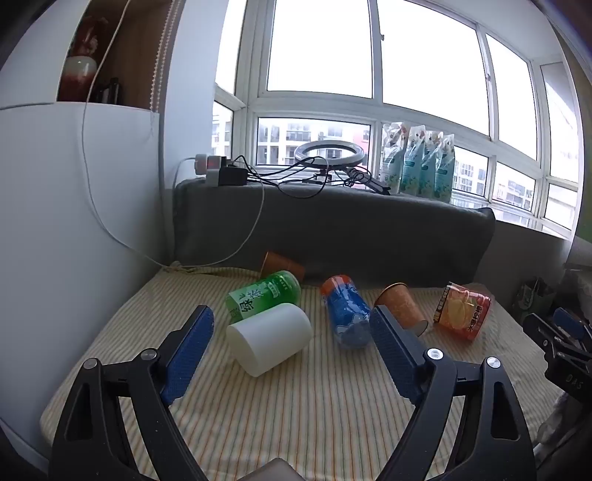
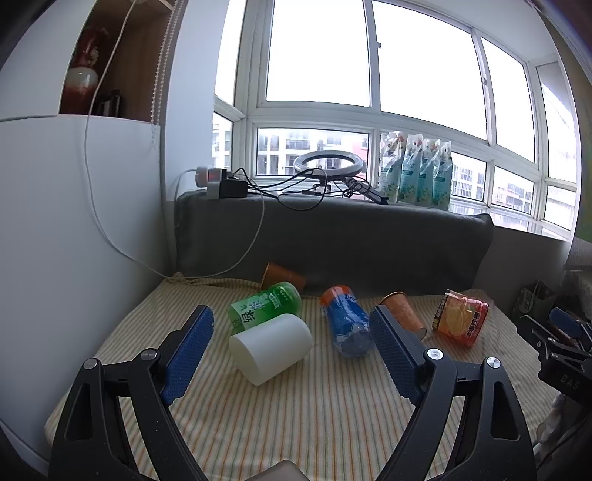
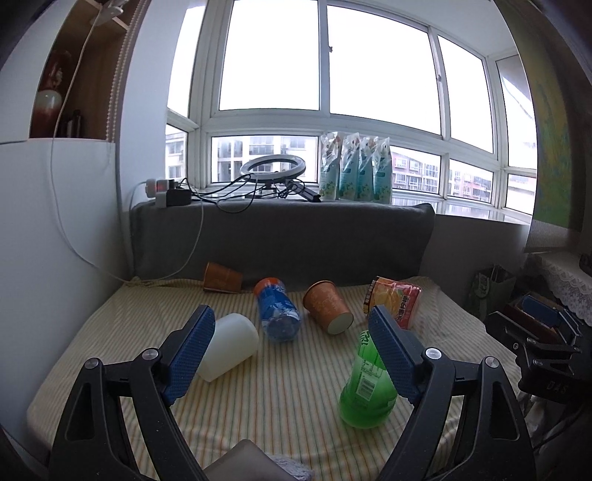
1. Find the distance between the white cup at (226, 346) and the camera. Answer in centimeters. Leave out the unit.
27.4
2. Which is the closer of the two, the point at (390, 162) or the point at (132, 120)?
point at (132, 120)
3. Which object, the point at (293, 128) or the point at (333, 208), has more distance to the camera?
point at (293, 128)
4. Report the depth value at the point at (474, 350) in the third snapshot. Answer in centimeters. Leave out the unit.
27.3
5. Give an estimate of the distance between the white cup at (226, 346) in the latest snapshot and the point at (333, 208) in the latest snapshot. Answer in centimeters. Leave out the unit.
38.1
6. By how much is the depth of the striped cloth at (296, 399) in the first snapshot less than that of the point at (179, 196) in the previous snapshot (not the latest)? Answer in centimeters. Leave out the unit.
29.8
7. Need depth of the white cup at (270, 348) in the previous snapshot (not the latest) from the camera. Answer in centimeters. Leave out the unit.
25.5
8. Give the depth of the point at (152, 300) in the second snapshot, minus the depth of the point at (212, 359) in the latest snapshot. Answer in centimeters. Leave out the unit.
16.0
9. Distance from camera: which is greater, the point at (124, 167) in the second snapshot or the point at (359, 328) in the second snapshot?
point at (124, 167) in the second snapshot
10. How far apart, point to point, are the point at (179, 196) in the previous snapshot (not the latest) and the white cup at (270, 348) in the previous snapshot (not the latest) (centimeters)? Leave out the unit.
45.4
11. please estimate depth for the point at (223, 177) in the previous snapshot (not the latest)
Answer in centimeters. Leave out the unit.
51.7
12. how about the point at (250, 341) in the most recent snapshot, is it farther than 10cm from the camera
Yes
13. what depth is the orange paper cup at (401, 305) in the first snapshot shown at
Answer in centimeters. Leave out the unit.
32.5
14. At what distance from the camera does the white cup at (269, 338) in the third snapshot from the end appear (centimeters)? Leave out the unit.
25.1
